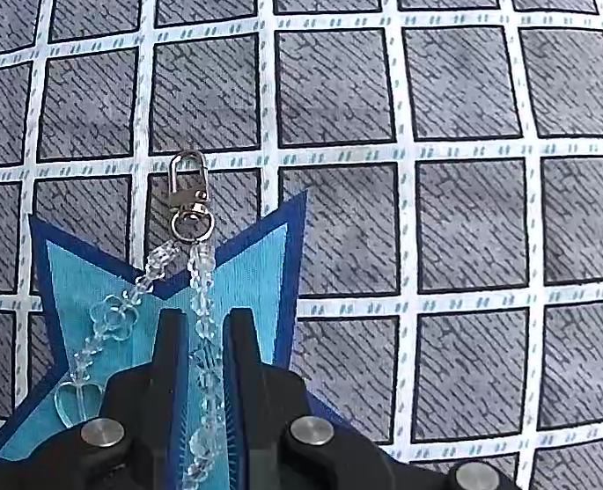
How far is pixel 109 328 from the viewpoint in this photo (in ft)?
0.511

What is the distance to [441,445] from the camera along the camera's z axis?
14.9 cm

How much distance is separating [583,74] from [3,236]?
19.9 centimetres

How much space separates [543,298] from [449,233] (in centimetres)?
3.6

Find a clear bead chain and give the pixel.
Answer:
(202,330)

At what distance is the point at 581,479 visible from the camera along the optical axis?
0.475 feet

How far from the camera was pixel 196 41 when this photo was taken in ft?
0.529

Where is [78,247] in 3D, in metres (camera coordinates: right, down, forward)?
(-0.069, 0.002, 0.158)

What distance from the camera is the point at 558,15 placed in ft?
0.508

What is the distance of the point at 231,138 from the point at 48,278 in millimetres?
73

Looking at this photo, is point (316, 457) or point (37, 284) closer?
point (316, 457)

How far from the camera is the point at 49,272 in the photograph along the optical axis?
0.519ft

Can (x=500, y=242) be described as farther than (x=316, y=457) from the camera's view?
Yes

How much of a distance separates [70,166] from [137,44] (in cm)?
4.6

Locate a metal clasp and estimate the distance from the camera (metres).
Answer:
(186,190), 0.157 metres

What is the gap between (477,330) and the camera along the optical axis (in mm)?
150

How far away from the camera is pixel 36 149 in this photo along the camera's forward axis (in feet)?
0.528

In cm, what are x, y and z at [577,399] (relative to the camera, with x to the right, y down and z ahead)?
(8.6, 4.8, 14.7)
